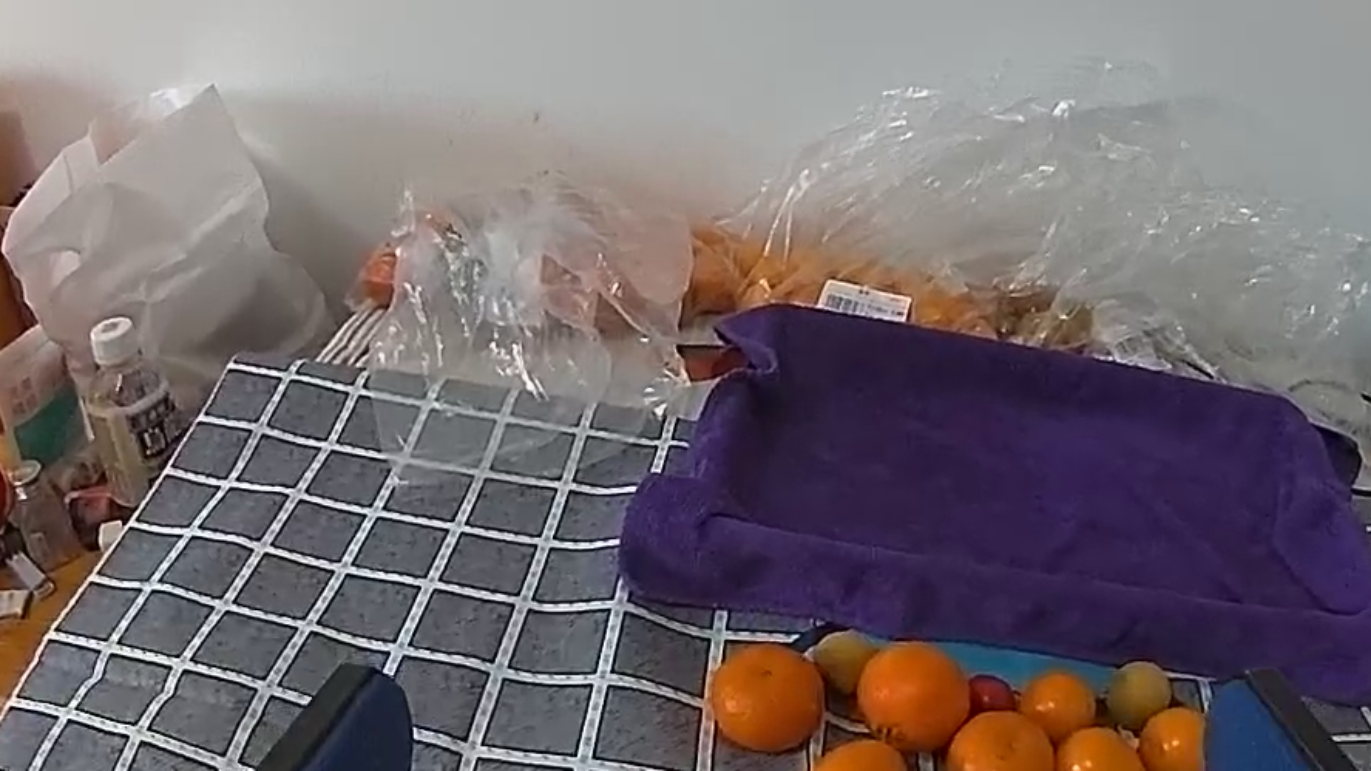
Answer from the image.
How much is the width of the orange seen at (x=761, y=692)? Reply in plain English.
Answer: Somewhere near 4.2 centimeters.
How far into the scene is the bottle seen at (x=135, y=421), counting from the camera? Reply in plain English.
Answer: Maybe 45.5 centimeters.
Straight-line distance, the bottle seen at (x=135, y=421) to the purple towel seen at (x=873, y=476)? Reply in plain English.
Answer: approx 42.8 centimeters
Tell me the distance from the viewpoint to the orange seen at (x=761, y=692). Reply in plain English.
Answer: Somewhere near 32.7 centimeters.
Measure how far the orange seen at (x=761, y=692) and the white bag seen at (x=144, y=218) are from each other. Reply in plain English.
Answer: It's about 49.5 centimeters.
